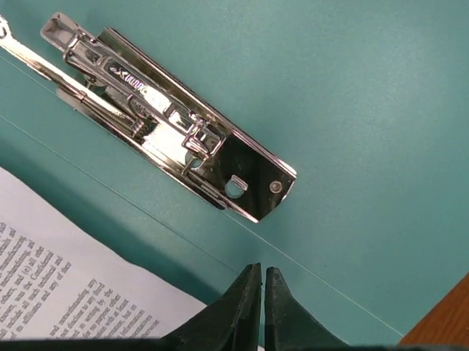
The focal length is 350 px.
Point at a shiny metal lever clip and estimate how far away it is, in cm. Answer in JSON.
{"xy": [170, 125], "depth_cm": 14.5}
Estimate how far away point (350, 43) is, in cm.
14.8
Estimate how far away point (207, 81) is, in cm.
14.6
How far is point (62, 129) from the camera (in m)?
0.143
